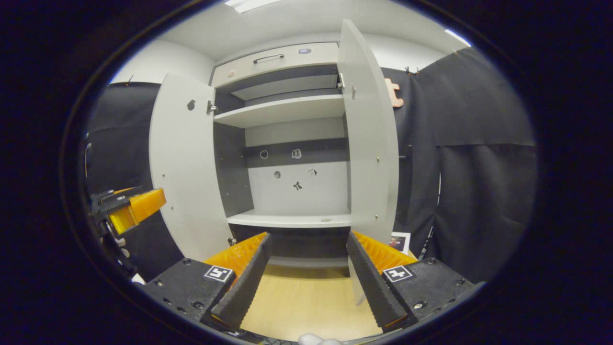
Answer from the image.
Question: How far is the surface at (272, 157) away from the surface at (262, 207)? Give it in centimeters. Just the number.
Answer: 33.7

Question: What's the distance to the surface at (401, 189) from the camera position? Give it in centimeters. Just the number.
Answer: 93.4

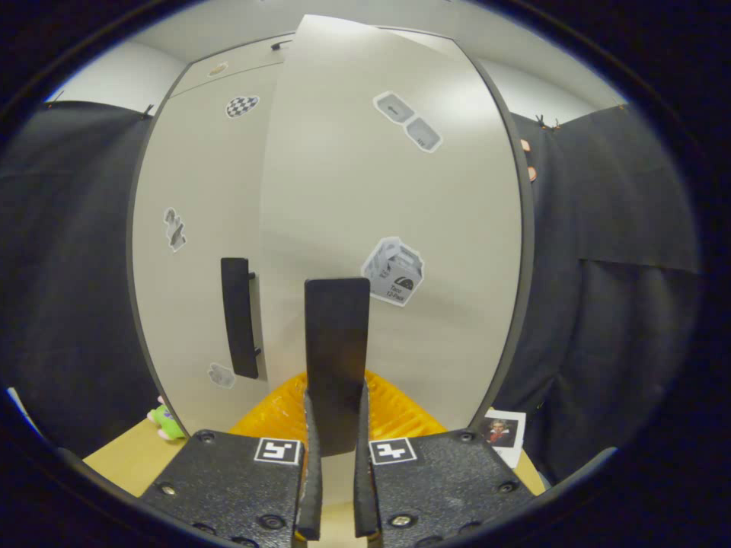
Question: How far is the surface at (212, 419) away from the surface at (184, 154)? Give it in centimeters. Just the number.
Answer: 47.1

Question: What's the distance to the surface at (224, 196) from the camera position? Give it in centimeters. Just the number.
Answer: 22.8

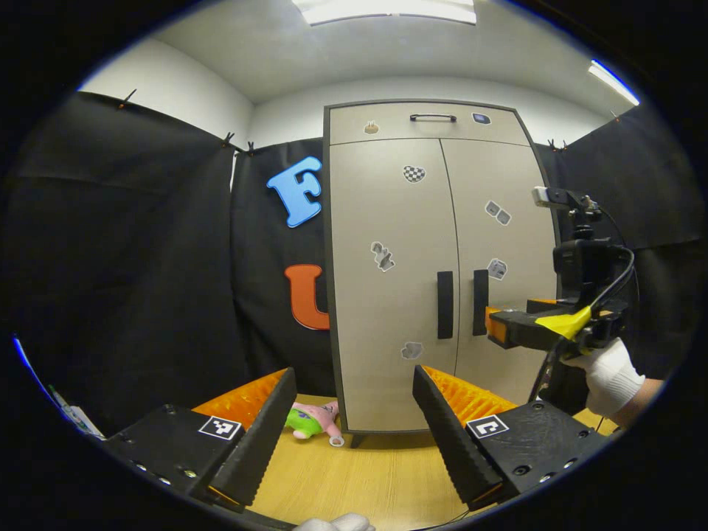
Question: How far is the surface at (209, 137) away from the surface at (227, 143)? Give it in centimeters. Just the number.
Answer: 11.2

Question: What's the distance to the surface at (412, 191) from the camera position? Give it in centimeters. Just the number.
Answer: 45.2

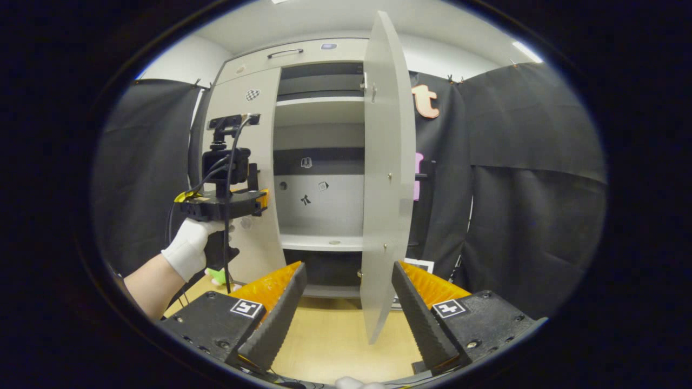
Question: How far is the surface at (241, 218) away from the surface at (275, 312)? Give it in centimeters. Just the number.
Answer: 44.7

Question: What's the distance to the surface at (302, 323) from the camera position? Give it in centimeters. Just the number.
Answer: 52.1

